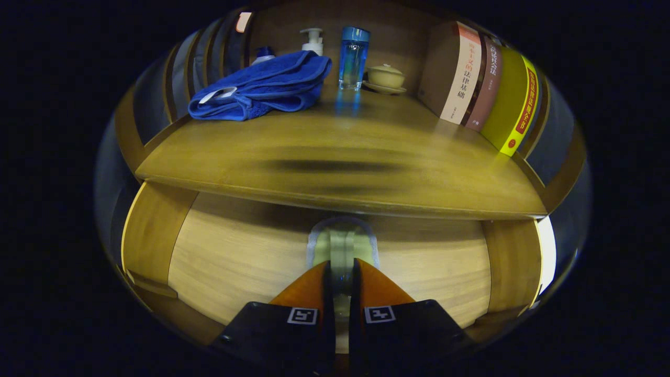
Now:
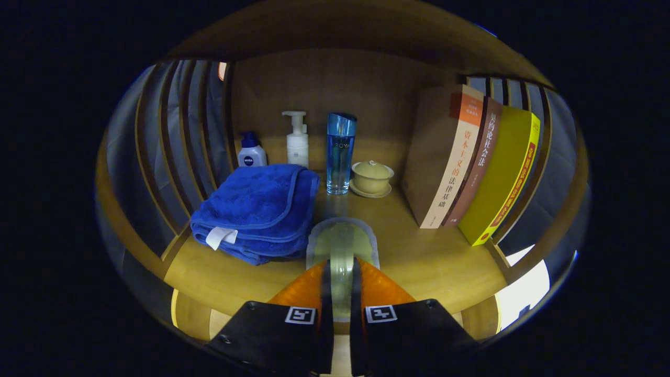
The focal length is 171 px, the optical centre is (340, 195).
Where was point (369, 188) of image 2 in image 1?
[383, 83]
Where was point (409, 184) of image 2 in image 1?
[425, 91]
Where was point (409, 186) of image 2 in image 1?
[425, 93]
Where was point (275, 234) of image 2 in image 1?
[276, 80]
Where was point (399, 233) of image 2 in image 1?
[417, 117]
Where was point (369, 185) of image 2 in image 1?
[383, 80]
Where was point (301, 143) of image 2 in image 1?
[315, 48]
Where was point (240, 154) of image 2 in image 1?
[254, 63]
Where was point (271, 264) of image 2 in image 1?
[262, 120]
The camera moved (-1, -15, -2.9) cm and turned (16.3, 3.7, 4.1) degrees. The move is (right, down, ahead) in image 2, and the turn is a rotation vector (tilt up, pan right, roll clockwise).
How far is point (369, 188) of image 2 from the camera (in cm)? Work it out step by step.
Match in image 1: (383, 83)
Lens distortion: too large to triangulate
Depth ≈ 34.8 cm
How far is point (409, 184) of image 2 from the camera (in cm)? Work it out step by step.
Match in image 1: (425, 91)
Lens distortion: too large to triangulate
Depth ≈ 36.9 cm
